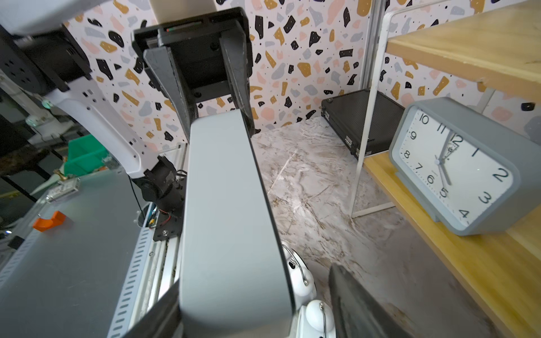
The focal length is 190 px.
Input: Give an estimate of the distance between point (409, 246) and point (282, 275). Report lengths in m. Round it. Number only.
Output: 0.43
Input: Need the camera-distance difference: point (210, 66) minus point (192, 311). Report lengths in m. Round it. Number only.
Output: 0.11
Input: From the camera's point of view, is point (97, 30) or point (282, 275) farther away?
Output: point (97, 30)
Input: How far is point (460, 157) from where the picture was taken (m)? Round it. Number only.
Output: 0.21
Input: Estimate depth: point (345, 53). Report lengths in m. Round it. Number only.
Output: 0.70
